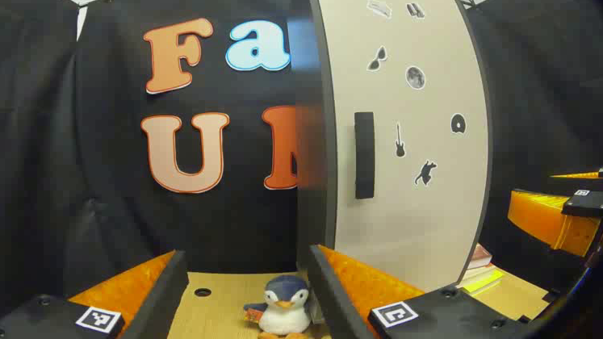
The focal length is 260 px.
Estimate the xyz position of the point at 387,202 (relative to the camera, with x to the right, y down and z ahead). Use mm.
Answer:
(149, 67, 427)

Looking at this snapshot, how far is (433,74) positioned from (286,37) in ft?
2.100

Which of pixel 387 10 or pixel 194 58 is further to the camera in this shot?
pixel 194 58

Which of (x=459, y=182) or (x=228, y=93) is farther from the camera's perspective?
(x=228, y=93)

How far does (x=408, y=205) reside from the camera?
43.4 centimetres

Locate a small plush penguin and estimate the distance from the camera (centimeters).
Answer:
[284,320], 53.4 centimeters

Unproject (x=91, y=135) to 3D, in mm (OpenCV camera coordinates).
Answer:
(-746, -118, 696)

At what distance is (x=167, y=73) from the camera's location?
772mm

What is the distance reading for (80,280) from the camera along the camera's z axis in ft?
1.984

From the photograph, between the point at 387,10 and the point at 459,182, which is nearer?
the point at 387,10

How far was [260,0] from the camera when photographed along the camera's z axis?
0.817m

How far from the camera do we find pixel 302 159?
0.650m

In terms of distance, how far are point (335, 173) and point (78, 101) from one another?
0.933m

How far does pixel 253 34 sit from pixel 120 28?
557 mm

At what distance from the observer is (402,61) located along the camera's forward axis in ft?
1.296

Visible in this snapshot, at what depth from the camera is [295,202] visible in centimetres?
89.7

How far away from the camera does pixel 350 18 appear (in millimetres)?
375

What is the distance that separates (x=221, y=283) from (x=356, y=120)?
2.586ft
